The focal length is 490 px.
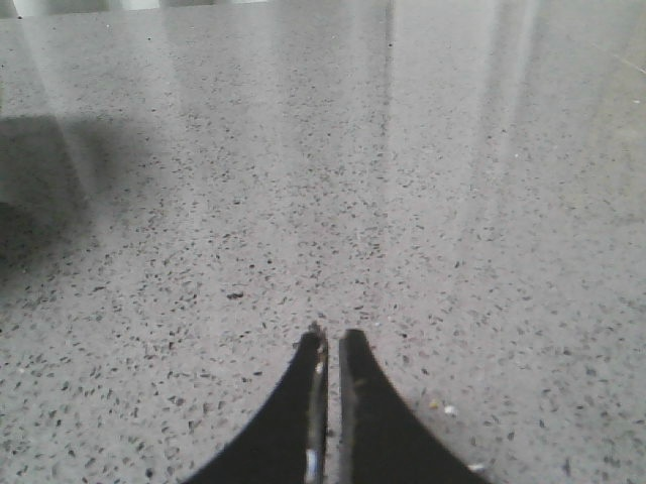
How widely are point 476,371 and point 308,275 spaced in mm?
73

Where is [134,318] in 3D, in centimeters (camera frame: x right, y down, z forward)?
(-7.0, 3.2, 18.2)

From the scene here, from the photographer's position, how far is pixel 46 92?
1.217 feet

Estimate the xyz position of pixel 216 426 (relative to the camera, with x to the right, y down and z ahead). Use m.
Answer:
(-0.032, 0.057, 0.146)

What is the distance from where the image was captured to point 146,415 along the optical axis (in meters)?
0.149

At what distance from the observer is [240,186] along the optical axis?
0.838ft

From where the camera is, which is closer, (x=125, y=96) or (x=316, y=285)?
(x=316, y=285)

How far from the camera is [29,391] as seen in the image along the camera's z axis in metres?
0.158

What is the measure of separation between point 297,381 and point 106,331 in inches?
4.51

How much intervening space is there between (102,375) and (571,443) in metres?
0.143

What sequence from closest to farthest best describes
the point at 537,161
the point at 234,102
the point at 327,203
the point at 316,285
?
the point at 316,285 → the point at 327,203 → the point at 537,161 → the point at 234,102

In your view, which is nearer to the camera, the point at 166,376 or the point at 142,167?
the point at 166,376

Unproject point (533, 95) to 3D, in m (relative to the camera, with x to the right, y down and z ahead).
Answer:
(0.140, -0.093, 0.339)

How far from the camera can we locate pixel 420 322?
17.6cm

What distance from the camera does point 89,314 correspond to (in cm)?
18.5

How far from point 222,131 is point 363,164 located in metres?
0.098

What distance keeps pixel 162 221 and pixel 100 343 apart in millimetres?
73

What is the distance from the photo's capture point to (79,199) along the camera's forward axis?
249 millimetres

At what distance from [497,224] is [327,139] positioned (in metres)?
0.118

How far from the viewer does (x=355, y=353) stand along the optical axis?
0.100 meters

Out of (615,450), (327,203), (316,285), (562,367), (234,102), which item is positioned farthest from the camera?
(234,102)

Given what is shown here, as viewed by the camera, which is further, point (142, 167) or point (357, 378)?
point (142, 167)

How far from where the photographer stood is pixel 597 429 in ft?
0.463
